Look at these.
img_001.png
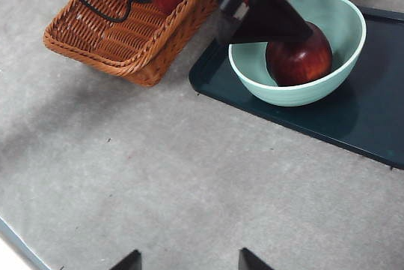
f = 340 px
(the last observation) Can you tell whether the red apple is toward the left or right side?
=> right
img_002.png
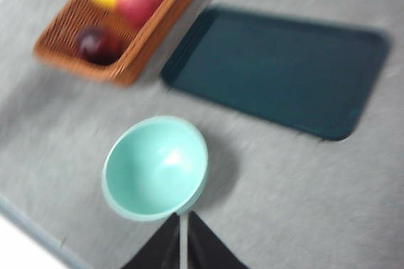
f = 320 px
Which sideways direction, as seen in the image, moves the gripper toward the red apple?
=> left
